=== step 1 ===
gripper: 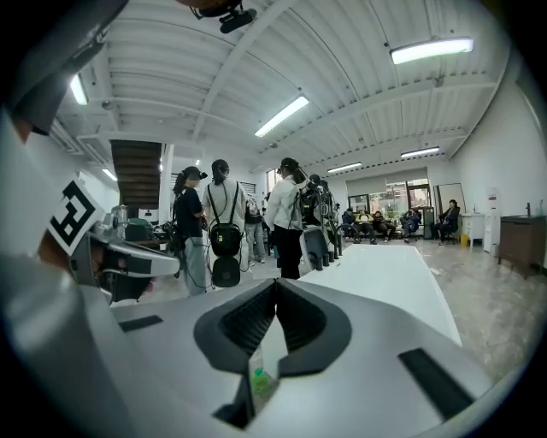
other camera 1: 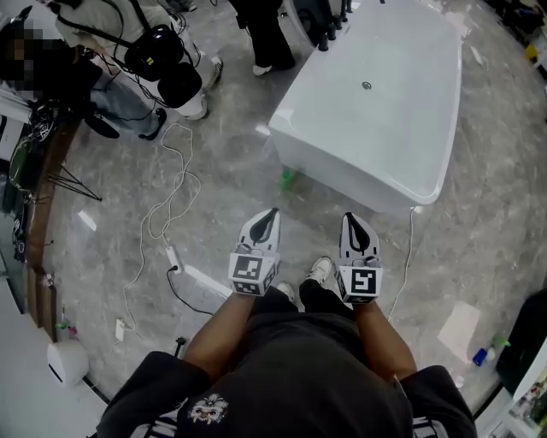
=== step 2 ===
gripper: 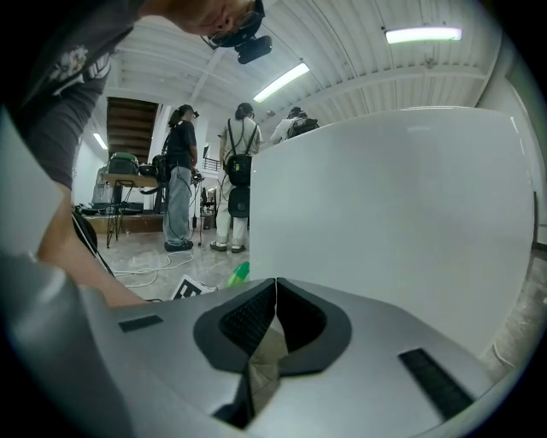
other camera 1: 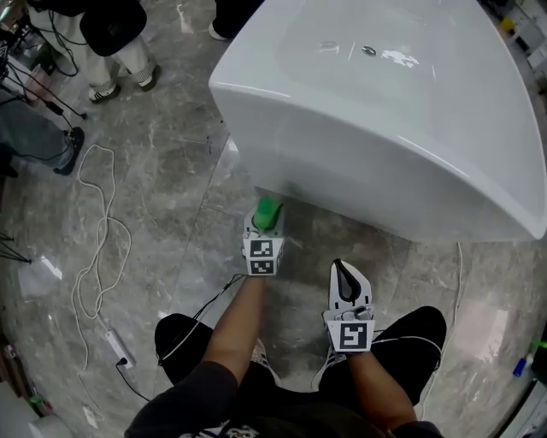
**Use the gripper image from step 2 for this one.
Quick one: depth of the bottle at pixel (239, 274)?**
0.28 m

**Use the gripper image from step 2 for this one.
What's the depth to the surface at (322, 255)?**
0.27 m

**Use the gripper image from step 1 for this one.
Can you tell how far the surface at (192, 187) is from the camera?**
1.31 m

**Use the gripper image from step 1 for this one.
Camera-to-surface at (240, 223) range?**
1.23 m

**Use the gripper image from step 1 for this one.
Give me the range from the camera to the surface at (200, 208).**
1.27 m

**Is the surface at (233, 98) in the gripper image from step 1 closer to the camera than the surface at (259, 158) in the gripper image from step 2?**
no

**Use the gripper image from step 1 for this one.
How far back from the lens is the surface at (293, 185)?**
1.23 m

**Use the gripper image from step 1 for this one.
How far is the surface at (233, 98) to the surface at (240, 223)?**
2.21 m

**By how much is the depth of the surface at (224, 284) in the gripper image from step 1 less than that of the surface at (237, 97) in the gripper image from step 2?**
1.31 m

